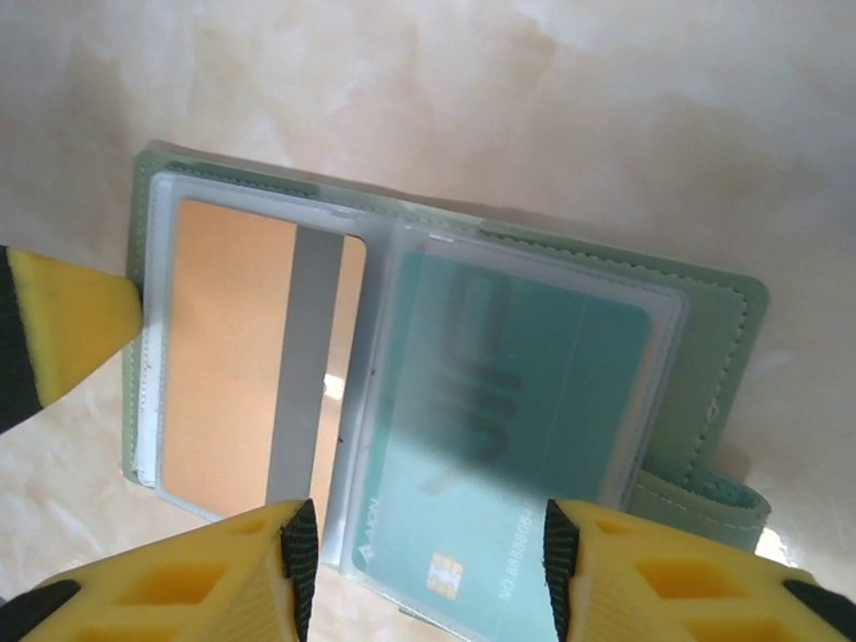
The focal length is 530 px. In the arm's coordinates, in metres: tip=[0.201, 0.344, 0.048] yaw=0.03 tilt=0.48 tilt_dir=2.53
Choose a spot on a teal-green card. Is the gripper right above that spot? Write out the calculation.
Teal-green card: pixel (522, 388)
Spot straight below the gripper: (482, 457)
Gap right in the picture ≈ 0.009 m
Gap up in the picture ≈ 0.018 m
Picture right, in the arm's axes = (cos(yaw), sin(yaw)) = (cos(0.03), sin(0.03)) = (1.000, 0.030)
Picture up, in the arm's axes = (-sin(yaw), cos(yaw)) = (-0.030, 1.000)
Move = gap right * picture right + gap up * picture up = 0.009 * (1.000, 0.030) + 0.018 * (-0.030, 1.000) = (0.008, 0.018) m
New position = tip + move = (0.201, 0.344) + (0.008, 0.018) = (0.209, 0.362) m
Length of the move = sqrt(0.008^2 + 0.018^2) = 0.01970 m
Lined up (within 0.02 m)? 0.01970 < 0.02, so yes
